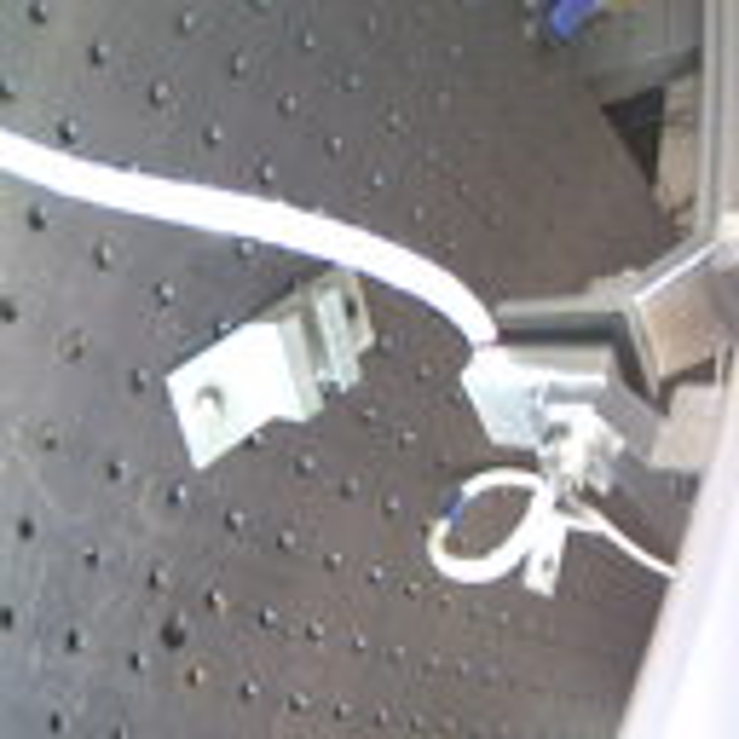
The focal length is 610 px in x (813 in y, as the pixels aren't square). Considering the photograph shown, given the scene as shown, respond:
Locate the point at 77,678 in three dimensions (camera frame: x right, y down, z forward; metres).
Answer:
(-0.102, 0.081, 0.193)

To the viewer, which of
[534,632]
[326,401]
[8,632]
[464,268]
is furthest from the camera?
[534,632]

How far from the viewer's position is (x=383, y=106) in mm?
268

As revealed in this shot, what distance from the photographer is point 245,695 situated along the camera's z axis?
0.237m

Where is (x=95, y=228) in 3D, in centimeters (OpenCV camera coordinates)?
(-9.2, -3.8, 19.5)

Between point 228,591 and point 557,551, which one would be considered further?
point 557,551

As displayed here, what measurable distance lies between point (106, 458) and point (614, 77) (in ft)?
2.795

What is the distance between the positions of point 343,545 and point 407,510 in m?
0.037

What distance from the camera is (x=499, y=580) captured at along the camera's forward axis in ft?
1.068

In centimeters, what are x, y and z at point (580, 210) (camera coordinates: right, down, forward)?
(13.5, -7.8, 36.7)

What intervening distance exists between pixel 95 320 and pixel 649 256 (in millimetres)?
383

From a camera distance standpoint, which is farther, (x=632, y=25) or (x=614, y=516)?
(x=632, y=25)

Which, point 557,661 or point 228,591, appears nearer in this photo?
point 228,591

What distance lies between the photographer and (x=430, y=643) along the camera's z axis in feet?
0.967

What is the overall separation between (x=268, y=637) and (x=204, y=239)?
0.121 meters

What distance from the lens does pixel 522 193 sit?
328mm

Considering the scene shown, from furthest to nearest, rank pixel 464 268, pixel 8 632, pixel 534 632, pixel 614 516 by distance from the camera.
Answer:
1. pixel 614 516
2. pixel 534 632
3. pixel 464 268
4. pixel 8 632

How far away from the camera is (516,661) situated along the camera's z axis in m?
0.338

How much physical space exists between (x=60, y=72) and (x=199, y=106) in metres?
0.053

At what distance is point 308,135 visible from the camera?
24.5 cm

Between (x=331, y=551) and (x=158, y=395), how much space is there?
0.299 ft

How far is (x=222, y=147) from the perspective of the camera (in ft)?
0.729

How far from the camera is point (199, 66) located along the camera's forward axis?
0.707 ft
